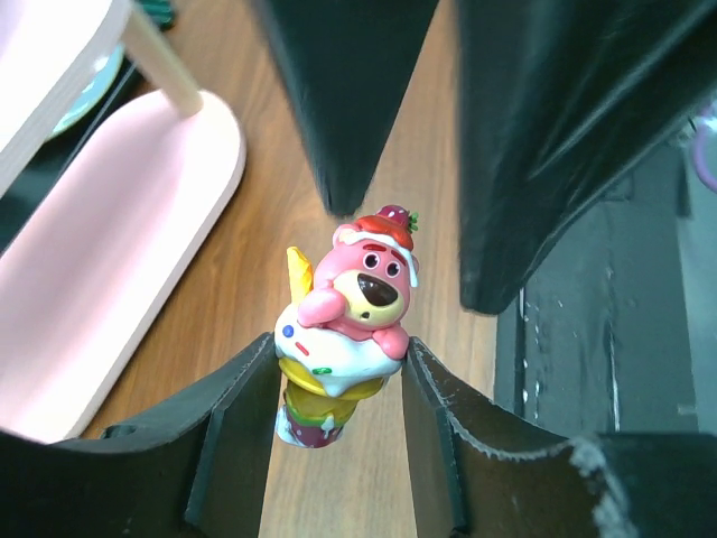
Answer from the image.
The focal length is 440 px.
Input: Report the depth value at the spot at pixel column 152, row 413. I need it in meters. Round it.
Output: 0.08 meters
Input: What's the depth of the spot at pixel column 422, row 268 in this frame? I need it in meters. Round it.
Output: 0.37 meters
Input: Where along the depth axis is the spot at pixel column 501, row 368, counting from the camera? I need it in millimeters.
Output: 329 millimeters
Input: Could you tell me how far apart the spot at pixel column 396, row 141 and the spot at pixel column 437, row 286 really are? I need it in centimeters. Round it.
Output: 15 centimeters
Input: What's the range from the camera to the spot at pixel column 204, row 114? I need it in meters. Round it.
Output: 0.43 meters
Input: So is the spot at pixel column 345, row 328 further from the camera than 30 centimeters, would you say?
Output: No
